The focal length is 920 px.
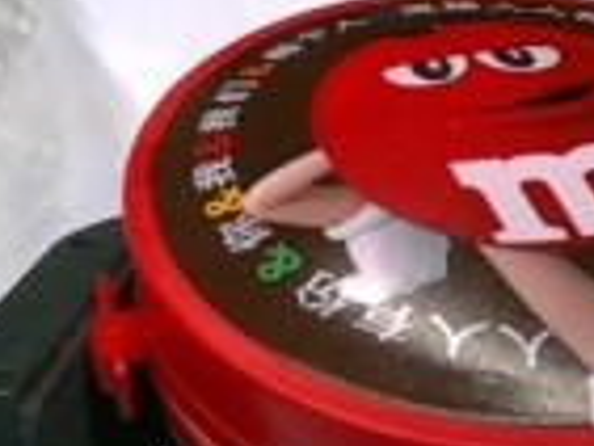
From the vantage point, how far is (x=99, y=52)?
359mm

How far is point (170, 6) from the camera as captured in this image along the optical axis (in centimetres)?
37.6

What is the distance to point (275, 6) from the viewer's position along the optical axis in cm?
37.5

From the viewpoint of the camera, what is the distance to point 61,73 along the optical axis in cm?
35.1
